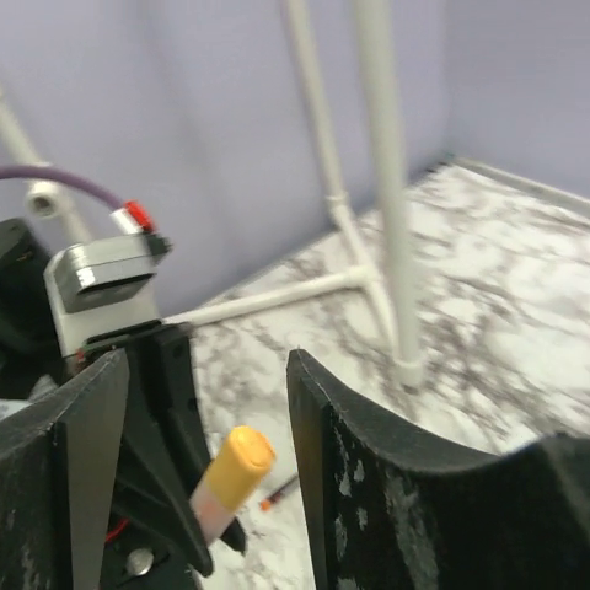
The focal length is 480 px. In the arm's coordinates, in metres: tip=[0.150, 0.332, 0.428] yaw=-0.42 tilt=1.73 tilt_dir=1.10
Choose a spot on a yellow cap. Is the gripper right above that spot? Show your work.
Yellow cap: at (243, 460)
Going straight down, the gripper lands at: (263, 479)
Gap right in the image ≈ -0.006 m
Gap up in the image ≈ 0.007 m
Image right, in the arm's axes = (cos(yaw), sin(yaw)) = (cos(-0.42), sin(-0.42)) = (0.913, -0.408)
Image up, in the arm's axes = (-sin(yaw), cos(yaw)) = (0.408, 0.913)
Move = gap right × image right + gap up × image up = -0.006 × (0.913, -0.408) + 0.007 × (0.408, 0.913) = (-0.003, 0.009) m
New position = tip + move = (0.150, 0.332) + (-0.003, 0.009) = (0.147, 0.341) m
Distance to move = √((-0.003)² + 0.009²) = 0.009 m
Lined up (within 0.02 m)? 0.009 < 0.02, so yes
